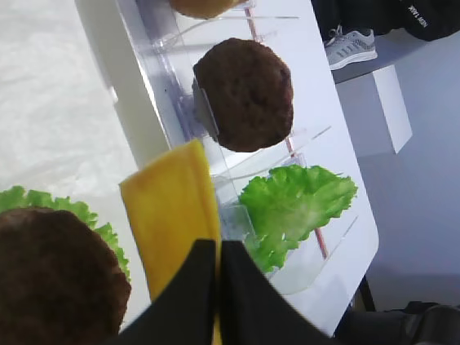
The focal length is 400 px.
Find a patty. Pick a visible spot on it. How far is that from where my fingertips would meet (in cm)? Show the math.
Where the fingertips would meet: pixel (220, 269), depth: about 12.1 cm
Patty: pixel (245, 81), depth: about 30.2 cm
Ahead = object depth - fingertip depth = 30.2 - 12.1 = 18.1 cm
Right of the fingertips: about 2.1 cm
Down from the fingertips: about -10.0 cm
Straight-line distance = sqrt(ahead^2 + right^2 + down^2) = sqrt(18.1^2 + 2.1^2 + (-10.0)^2) = 20.8 cm
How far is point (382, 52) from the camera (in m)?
1.52
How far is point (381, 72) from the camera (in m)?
1.52
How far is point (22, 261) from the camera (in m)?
0.17
